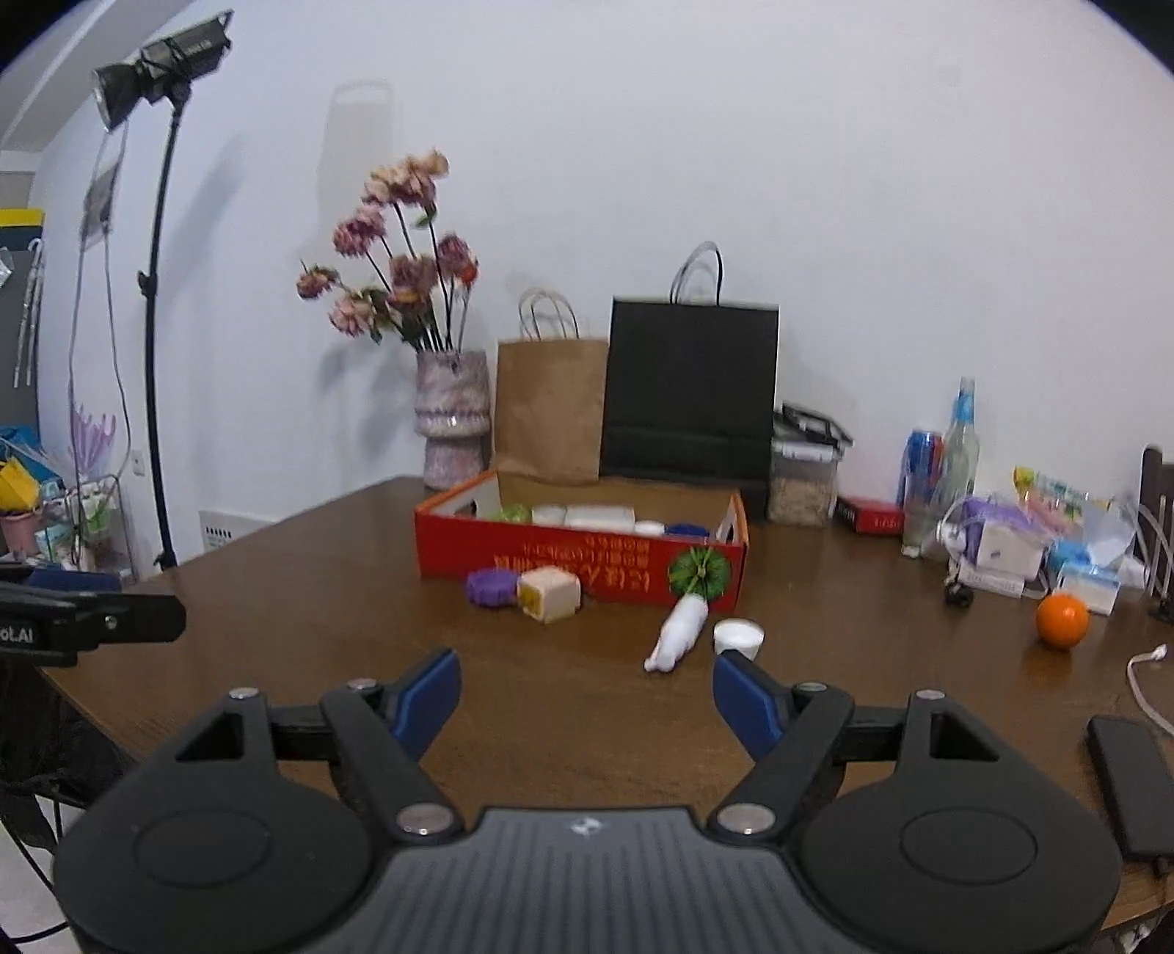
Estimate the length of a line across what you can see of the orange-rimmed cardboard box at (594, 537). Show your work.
Physical size ≈ 32.3 cm
Edges: (414, 520), (746, 552)
Size in the image = √((746 - 414)² + (552 - 520)²) = 334 px
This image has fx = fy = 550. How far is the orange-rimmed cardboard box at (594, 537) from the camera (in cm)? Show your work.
Distance from the camera = focal length · physical size / size in the image = 550 · 32.3 / 334 = 53.2 cm
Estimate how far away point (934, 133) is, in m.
0.612
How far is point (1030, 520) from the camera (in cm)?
55.9
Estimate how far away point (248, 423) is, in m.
1.153
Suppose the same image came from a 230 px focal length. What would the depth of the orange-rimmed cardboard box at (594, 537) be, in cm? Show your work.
Distance from the camera = focal length · physical size / size in the image = 230 · 32.3 / 334 = 22.2 cm
